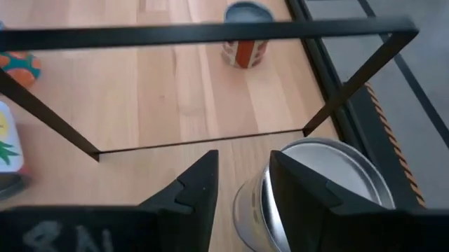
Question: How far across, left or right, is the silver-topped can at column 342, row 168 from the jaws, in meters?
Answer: right by 0.054

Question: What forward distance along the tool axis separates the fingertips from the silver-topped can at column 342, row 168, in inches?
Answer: 0.4

